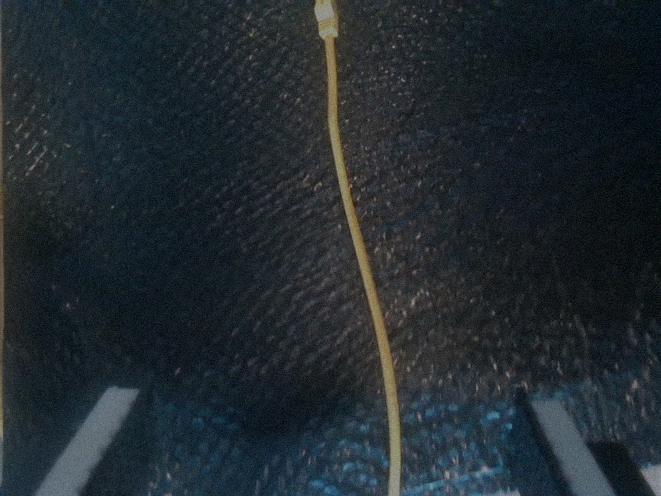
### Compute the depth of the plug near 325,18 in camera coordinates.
Approximately 42.6 centimetres.

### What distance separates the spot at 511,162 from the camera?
Roughly 39.6 centimetres.

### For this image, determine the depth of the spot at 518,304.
The camera is 37.2 centimetres from the spot at 518,304.

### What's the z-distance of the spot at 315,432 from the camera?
Looks like 35.8 centimetres.

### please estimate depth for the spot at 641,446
That's 35.2 centimetres.

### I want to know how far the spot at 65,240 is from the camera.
The depth is 39.4 centimetres.

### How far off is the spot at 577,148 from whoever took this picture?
Depth: 39.7 centimetres.

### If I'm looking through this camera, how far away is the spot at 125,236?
About 39.2 centimetres from the camera.

